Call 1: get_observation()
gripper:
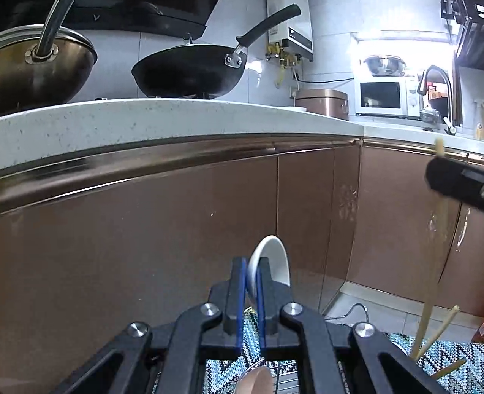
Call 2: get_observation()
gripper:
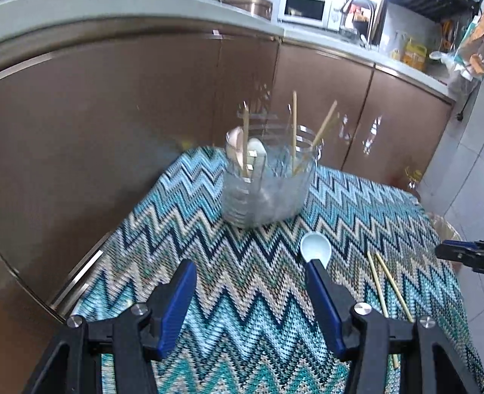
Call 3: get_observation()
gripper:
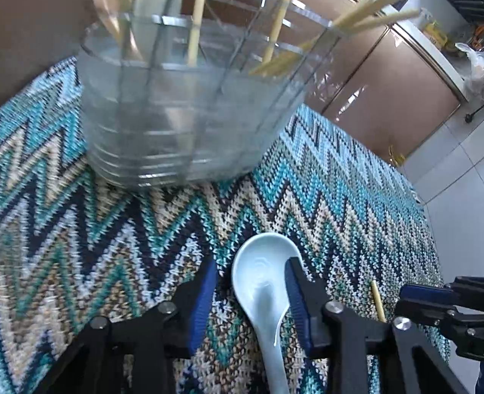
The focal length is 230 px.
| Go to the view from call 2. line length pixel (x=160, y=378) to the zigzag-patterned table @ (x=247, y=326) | 4.5 in |
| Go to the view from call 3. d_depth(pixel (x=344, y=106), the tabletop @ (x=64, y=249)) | 29.6 in |
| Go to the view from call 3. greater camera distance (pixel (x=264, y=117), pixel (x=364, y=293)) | pixel (x=364, y=293) |
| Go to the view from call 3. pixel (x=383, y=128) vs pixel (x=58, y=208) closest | pixel (x=58, y=208) |
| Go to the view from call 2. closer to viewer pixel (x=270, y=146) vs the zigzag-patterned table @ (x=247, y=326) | the zigzag-patterned table @ (x=247, y=326) |
